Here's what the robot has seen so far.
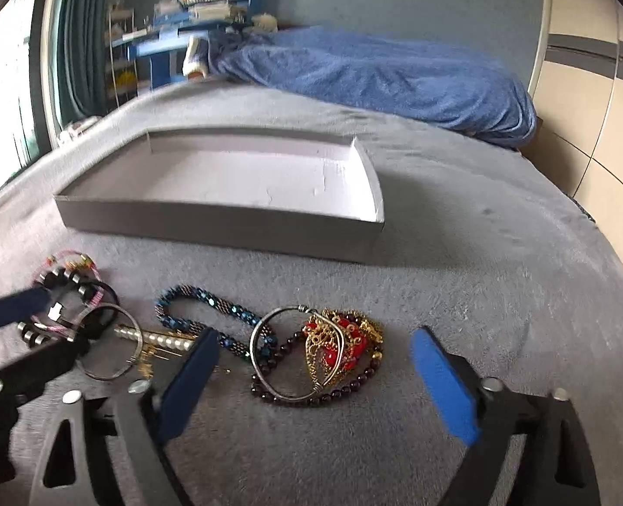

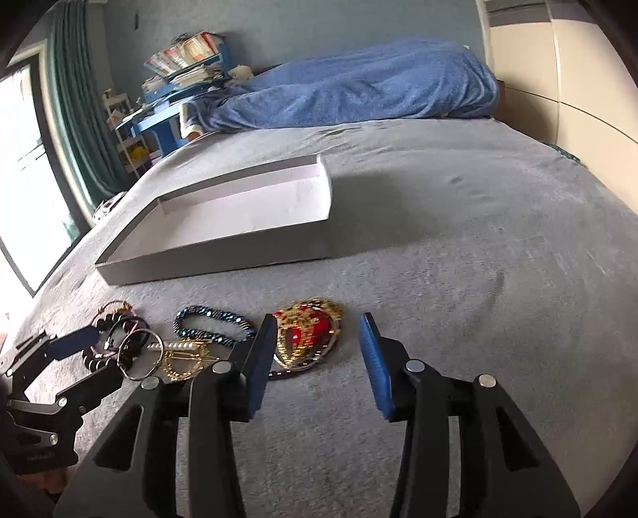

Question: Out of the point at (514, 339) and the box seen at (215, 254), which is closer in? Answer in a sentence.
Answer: The point at (514, 339) is the nearer one.

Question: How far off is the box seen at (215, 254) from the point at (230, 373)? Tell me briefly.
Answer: approx 14.8 centimeters

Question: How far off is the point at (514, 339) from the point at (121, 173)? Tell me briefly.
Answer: roughly 244.4 centimeters

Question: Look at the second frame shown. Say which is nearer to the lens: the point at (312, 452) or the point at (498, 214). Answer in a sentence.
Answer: Pretty sure it's the point at (312, 452).

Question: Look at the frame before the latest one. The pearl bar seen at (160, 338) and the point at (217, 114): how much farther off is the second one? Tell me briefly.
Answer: 37.6 centimeters, approximately.

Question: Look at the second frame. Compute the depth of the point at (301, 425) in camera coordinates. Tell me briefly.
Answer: Estimated at 10.7 centimeters.

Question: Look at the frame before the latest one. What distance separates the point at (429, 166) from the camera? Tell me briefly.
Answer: Depth: 39.3 centimeters.

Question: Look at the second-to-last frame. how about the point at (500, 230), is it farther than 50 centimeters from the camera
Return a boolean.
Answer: False

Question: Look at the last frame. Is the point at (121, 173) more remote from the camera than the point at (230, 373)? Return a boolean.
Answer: True

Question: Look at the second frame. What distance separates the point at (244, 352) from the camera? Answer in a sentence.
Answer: It's about 8.7 centimeters away.

